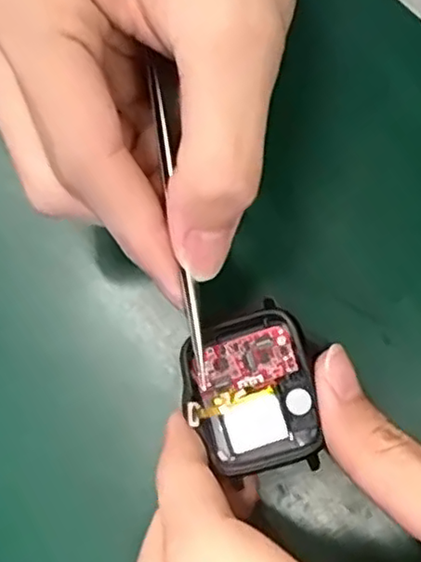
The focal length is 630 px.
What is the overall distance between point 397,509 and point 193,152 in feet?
0.337

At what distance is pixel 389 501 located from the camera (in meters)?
0.158

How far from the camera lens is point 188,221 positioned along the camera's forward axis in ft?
0.548

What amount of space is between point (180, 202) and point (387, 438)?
0.268ft

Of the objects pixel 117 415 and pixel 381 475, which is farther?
pixel 117 415

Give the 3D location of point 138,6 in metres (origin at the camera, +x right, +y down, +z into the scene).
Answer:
(-0.018, -0.070, 0.161)

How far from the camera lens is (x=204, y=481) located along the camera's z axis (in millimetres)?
157

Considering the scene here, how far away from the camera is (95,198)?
0.165 metres

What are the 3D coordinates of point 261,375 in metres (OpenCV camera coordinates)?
(0.015, 0.027, 0.183)

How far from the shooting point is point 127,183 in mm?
165

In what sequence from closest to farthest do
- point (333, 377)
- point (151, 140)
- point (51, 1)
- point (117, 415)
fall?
point (51, 1), point (333, 377), point (151, 140), point (117, 415)

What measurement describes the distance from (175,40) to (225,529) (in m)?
0.119

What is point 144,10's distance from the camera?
16.2 centimetres

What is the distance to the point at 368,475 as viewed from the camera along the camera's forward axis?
0.531 feet

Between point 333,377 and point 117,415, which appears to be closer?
point 333,377

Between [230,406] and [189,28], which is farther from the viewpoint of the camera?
[230,406]

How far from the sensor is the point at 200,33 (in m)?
0.158

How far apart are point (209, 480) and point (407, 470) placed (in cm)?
5.0

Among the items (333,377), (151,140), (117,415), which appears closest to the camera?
(333,377)

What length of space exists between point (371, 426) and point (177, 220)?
0.075 meters

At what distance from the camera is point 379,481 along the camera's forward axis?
160mm

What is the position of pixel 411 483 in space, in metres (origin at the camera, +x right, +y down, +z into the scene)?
(0.051, 0.051, 0.157)
